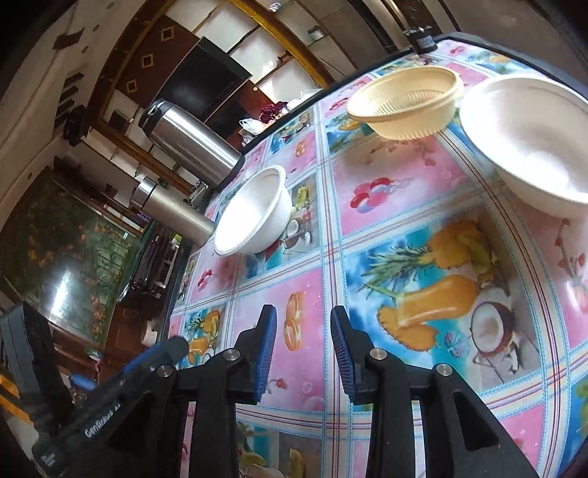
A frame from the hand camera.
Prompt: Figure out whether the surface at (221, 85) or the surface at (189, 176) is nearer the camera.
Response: The surface at (221, 85).

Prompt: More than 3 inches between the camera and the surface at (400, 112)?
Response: yes

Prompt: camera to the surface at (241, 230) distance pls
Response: About 11.9 inches.

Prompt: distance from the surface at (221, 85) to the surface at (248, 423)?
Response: Roughly 94.3 inches in a straight line.

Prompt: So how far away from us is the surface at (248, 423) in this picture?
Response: It's about 6.5 inches away.

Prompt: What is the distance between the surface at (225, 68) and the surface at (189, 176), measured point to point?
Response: My estimate is 60.0 inches.

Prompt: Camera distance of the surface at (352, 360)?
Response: 3.0 inches.

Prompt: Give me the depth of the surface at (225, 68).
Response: 58.7 inches, roughly.

